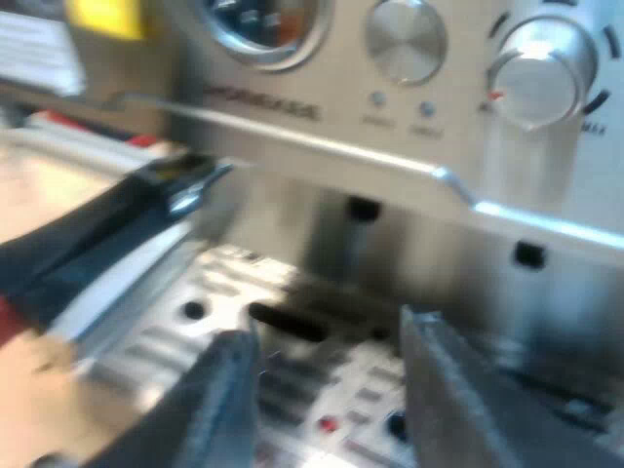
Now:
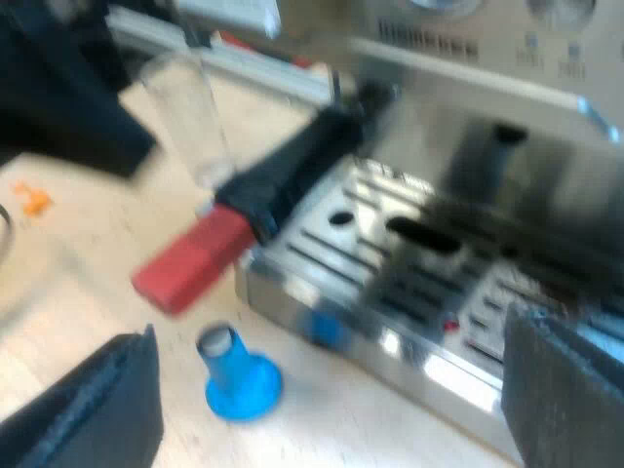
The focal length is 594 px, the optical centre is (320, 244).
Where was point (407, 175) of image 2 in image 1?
[263, 258]
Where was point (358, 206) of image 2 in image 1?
[211, 296]
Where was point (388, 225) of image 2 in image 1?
[246, 315]
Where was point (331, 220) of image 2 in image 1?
[180, 316]
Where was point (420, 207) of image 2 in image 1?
[280, 291]
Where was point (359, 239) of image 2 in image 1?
[214, 334]
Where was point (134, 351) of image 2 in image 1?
on the gripper
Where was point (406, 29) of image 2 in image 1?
[230, 91]
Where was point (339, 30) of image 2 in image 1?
[152, 95]
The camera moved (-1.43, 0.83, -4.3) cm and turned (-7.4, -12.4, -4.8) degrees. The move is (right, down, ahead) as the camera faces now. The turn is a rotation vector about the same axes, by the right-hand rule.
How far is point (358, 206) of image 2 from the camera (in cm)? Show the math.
In image 1: (211, 296)
Lens distortion: small
Corrected for the turn = (211, 296) rotated by (7.4, 12.4, 4.8) degrees = (340, 215)
Parallax in x = 340 - 358 = -18 px
Pixels from centre = 340 - 320 = 20 px
Depth = (focal length × move right - pixels from centre × move ahead) / parallax = (594 × (-1.43) - 20 × (-4.3)) / (-18) = (-849.42 - (-86)) / (-18) = -763.42 / (-18) = 42.4 cm
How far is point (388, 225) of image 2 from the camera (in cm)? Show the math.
In image 1: (246, 315)
Lens distortion: small
Corrected for the turn = (246, 315) rotated by (7.4, 12.4, 4.8) degrees = (373, 237)
Parallax in x = 373 - 388 = -15 px
Pixels from centre = 373 - 320 = 53 px
Depth = (focal length × move right - pixels from centre × move ahead) / parallax = (594 × (-1.43) - 53 × (-4.3)) / (-15) = (-849.42 - (-227.9)) / (-15) = -621.52 / (-15) = 41.4 cm
